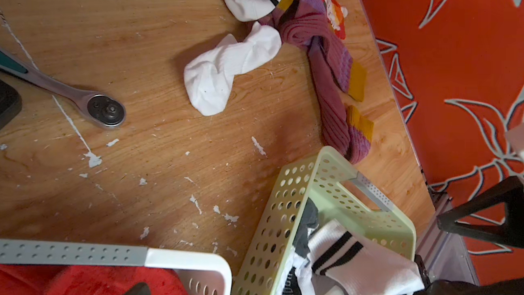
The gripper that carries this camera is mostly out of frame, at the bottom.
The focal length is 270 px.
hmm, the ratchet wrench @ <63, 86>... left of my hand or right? Left.
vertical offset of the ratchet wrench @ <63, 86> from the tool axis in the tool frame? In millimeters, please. 23 mm up.
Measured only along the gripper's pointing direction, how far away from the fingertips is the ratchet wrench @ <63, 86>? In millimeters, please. 161 mm.
